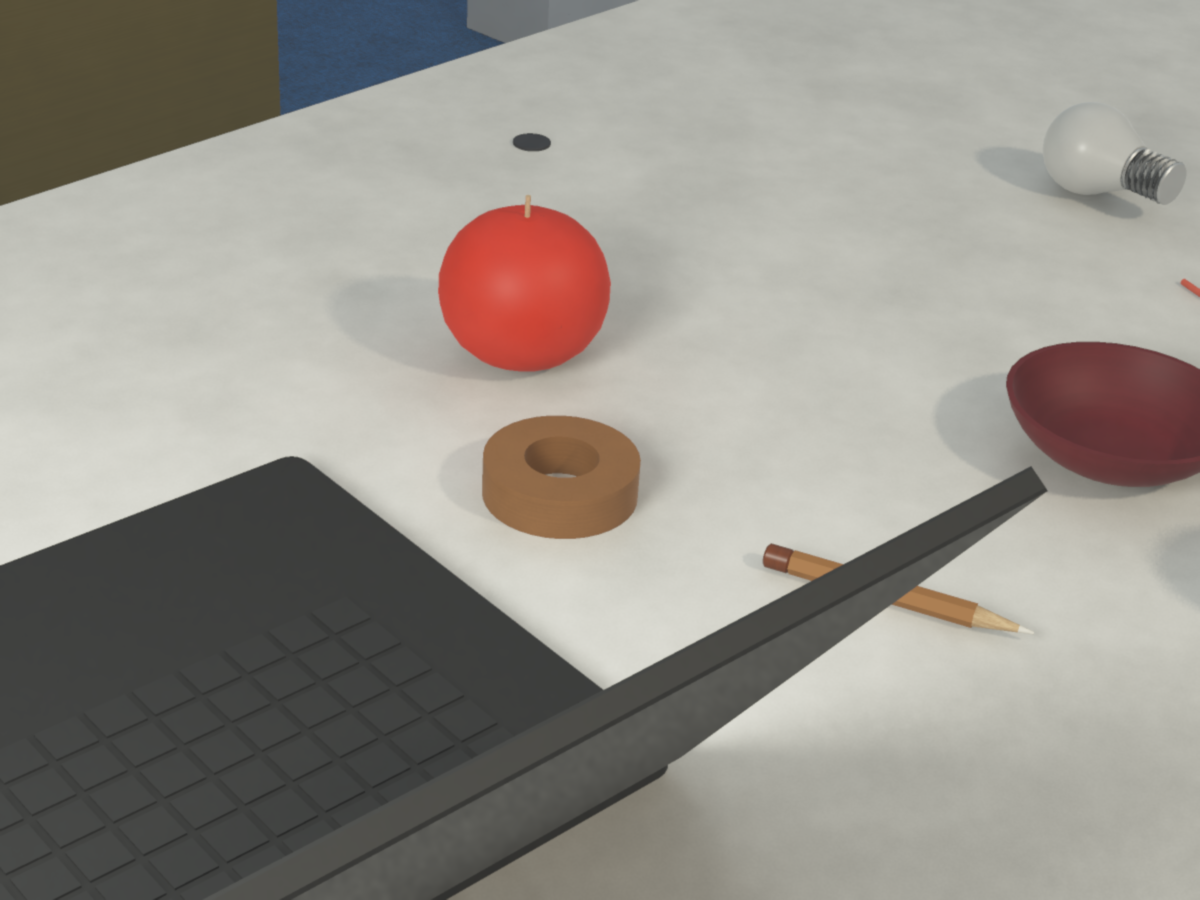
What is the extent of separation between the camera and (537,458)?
0.839m

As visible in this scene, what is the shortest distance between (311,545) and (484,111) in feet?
1.559

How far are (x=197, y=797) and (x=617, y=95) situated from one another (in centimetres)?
67.3

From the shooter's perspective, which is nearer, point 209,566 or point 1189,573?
point 209,566

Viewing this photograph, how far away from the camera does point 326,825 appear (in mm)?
639

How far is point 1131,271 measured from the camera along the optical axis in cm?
104.6

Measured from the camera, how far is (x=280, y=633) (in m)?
0.722

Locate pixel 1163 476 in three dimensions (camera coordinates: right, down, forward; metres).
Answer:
(0.242, 0.011, 0.835)

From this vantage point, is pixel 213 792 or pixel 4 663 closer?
pixel 213 792

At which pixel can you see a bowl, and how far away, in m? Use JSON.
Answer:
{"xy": [1110, 411], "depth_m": 0.908}

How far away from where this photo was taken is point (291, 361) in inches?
36.03

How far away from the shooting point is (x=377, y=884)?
457 mm

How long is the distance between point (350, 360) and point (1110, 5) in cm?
74.3

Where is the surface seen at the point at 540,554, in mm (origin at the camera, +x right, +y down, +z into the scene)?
(-24, 43, 796)

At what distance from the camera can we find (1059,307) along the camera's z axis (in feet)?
3.300

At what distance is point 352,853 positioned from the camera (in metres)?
0.387

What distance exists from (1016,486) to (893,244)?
1.842ft

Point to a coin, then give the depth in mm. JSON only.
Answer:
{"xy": [531, 142], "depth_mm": 1138}

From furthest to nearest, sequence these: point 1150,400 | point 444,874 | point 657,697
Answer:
point 1150,400
point 444,874
point 657,697
